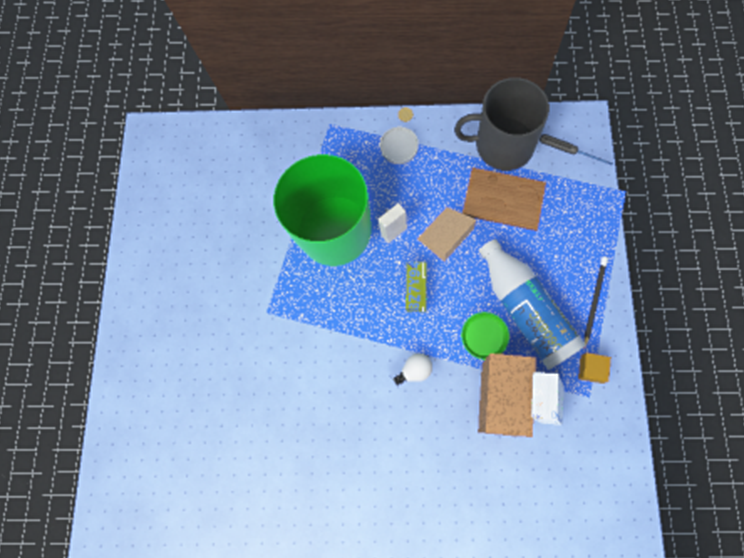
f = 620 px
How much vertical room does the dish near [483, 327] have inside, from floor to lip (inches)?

0.4 in.

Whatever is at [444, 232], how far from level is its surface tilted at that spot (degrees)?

38°.

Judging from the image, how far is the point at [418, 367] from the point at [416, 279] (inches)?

4.8 in.

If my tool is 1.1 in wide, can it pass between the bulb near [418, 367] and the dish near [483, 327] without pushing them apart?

Yes.

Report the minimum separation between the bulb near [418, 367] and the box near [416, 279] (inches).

2.3 in.

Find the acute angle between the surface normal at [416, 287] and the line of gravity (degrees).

0°.

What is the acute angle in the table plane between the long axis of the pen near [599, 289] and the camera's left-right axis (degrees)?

72°.

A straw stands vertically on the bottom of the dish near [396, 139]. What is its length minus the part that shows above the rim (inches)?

0.3 in.

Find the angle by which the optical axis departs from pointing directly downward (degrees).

15°.

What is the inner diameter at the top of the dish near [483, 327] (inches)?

2.5 in.

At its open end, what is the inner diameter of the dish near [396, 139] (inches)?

2.2 in.

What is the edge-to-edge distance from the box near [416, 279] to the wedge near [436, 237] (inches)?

0.9 in.

